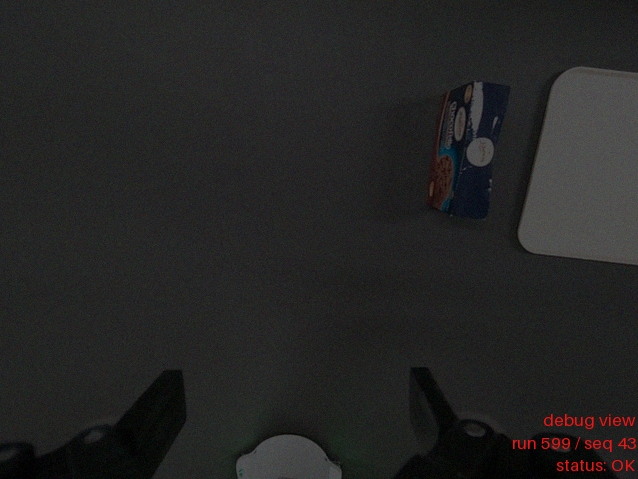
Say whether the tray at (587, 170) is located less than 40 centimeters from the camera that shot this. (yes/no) no
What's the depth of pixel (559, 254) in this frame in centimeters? roughly 57.4 centimeters
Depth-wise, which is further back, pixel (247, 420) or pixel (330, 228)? pixel (247, 420)
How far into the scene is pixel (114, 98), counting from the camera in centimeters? roughly 51.1 centimeters
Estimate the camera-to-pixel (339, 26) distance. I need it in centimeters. roughly 48.4 centimeters
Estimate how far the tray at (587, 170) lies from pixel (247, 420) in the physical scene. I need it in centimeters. roughly 66.5 centimeters
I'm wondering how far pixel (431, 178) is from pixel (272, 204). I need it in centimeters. roughly 22.5 centimeters
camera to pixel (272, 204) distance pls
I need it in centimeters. roughly 55.8 centimeters
